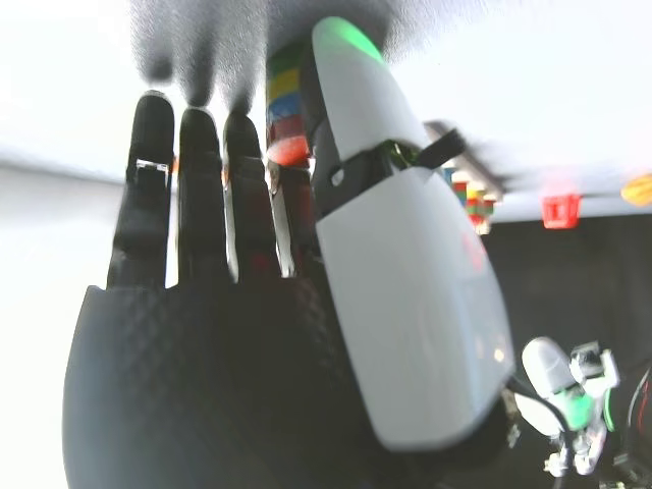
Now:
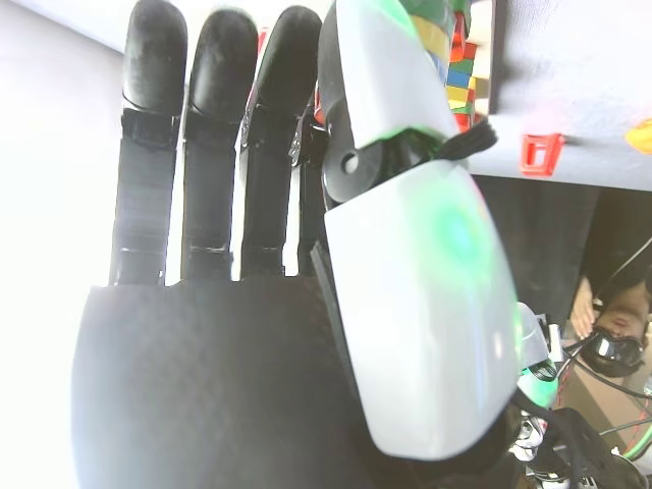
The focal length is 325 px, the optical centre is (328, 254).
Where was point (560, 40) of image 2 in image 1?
[526, 163]
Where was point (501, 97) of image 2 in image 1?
[506, 186]
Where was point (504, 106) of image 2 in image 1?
[512, 188]
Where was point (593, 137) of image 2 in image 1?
[601, 191]
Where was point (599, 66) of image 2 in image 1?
[565, 166]
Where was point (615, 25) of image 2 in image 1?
[557, 154]
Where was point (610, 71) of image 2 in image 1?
[575, 167]
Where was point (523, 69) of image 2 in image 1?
[511, 175]
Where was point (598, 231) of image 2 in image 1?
out of view
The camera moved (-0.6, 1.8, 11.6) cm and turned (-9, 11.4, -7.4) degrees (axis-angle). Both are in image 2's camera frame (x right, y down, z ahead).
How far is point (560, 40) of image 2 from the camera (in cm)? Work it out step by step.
In image 1: (526, 163)
Lens distortion: too large to triangulate
Depth by eye ≈ 17.9 cm
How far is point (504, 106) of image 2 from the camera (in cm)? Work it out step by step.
In image 1: (512, 188)
Lens distortion: small
Corrected for the turn = (512, 188) rotated by (9, -11.4, 7.4) degrees = (449, 161)
Parallax in x = 449 - 504 = -55 px
Pixels from centre = 449 - 328 = 121 px
Depth = (focal length * move right - pixels from centre * move ahead) / parallax = (325 * (-0.6) - 121 * 11.6) / (-55) = (-195 - 1403.6) / (-55) = -1598.6 / (-55) = 29.1 cm
